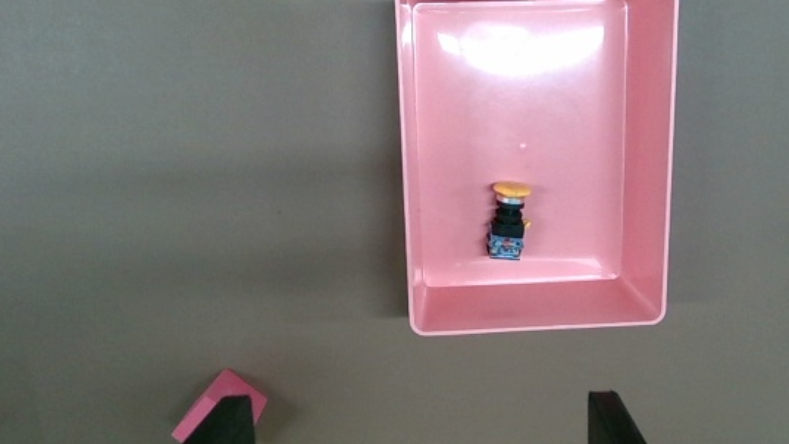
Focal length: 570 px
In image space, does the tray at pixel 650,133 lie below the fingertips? no
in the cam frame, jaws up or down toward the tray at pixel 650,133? up
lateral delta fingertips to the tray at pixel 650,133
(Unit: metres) right 0.198
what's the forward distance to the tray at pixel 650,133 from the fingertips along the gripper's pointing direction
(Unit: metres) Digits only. 0.389
